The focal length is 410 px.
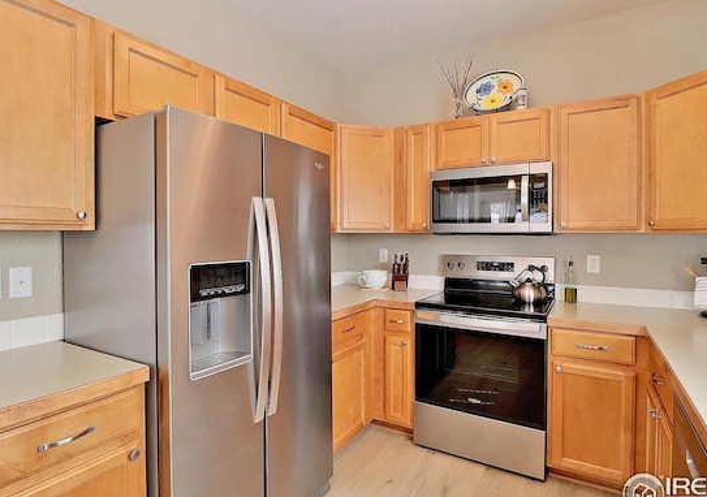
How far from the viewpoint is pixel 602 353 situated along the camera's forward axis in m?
1.97

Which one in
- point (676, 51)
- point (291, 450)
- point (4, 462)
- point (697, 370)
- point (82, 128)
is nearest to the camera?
point (4, 462)

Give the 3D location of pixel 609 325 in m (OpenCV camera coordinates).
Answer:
(1.26, 0.38, 1.95)

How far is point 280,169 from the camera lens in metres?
1.72

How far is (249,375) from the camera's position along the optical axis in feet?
5.16

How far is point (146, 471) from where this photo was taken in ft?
4.48

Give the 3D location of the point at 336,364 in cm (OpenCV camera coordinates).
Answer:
(-9, 66, 230)

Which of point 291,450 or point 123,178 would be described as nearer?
point 123,178

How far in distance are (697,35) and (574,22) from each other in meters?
0.67

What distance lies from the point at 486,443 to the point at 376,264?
156 centimetres

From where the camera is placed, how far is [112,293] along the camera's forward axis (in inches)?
57.9

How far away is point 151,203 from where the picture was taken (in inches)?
53.6

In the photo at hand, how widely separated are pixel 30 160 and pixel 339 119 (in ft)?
8.04

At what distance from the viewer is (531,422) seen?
7.05ft

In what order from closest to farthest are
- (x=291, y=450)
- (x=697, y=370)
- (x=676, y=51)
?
(x=697, y=370) → (x=291, y=450) → (x=676, y=51)

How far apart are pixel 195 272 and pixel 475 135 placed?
76.5 inches

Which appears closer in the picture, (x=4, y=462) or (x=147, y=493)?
(x=4, y=462)

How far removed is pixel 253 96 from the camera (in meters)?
2.20

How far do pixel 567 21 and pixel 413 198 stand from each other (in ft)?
4.82

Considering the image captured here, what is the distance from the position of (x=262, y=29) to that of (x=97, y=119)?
5.04 ft

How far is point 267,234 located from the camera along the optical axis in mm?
1632

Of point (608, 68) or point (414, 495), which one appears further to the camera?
point (608, 68)

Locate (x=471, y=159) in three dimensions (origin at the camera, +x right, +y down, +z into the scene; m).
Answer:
(0.76, -0.57, 2.61)
